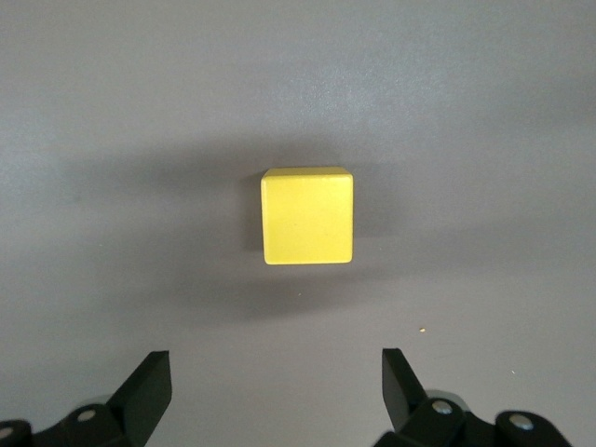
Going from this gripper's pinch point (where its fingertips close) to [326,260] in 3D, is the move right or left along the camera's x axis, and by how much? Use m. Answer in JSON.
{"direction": "right", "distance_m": 0.026}

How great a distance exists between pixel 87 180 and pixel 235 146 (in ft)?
0.333

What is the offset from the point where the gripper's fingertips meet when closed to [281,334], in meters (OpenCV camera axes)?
(-0.003, 0.021, 0.102)

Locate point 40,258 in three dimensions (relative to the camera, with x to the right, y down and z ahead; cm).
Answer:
(-18.2, 2.3, 25.0)

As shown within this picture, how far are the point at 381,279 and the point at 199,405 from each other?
0.173 metres

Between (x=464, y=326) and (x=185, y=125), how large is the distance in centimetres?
24.1

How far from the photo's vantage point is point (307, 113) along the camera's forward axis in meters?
0.227

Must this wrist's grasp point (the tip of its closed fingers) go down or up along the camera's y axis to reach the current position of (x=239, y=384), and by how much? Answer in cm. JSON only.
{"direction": "down", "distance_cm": 6.3}

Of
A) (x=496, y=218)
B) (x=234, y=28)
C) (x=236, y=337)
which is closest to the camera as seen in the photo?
(x=234, y=28)

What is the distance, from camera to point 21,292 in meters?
0.257

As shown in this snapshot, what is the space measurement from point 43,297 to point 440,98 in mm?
305

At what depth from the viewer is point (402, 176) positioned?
0.779ft

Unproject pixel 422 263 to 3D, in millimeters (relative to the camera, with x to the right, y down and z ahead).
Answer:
(86, 27, 252)

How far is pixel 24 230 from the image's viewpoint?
0.245 m

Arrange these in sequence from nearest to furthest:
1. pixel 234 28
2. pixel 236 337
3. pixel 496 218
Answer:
pixel 234 28
pixel 496 218
pixel 236 337

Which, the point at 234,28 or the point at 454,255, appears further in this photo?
the point at 454,255

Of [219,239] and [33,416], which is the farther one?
[33,416]

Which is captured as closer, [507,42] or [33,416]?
[507,42]

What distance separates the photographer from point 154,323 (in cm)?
26.3

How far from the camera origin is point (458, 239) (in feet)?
0.814

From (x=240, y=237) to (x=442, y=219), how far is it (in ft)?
0.454

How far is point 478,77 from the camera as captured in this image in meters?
0.222

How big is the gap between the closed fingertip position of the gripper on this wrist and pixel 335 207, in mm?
82

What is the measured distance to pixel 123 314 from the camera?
261 mm

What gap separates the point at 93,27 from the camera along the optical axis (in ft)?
0.703

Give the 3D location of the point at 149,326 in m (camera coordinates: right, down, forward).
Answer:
(-0.111, 0.075, 0.264)

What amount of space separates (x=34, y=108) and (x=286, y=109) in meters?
0.159
